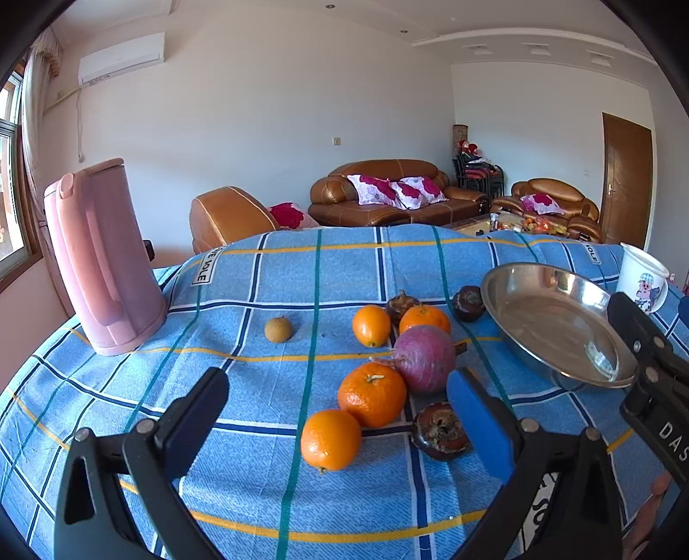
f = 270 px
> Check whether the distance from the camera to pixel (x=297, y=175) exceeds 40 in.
Yep.
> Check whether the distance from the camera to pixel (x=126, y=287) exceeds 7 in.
Yep.
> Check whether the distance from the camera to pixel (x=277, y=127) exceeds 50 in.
Yep.
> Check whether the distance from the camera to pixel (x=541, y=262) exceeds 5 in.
Yep.
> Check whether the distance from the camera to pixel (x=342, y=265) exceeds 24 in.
Nope.
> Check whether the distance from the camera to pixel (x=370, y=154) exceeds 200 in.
Nope.
